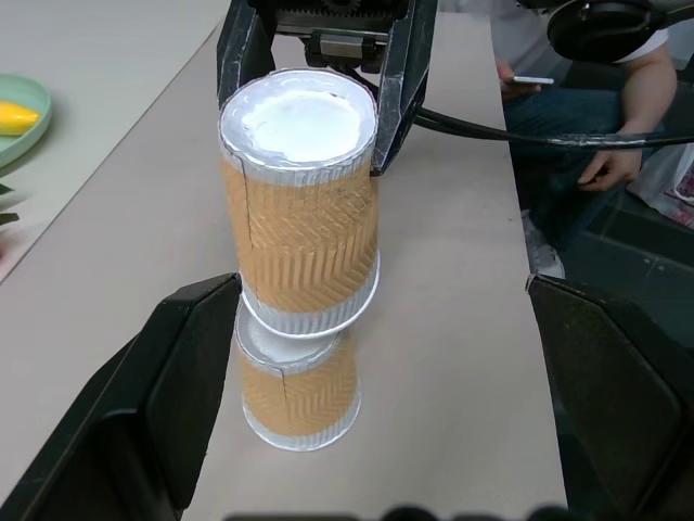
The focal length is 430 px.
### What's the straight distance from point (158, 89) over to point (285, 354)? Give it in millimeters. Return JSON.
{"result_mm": 432}

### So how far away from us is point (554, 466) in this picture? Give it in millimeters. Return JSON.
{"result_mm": 231}

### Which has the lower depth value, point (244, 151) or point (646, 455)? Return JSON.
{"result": "point (646, 455)"}

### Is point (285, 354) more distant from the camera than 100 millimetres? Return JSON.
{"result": true}

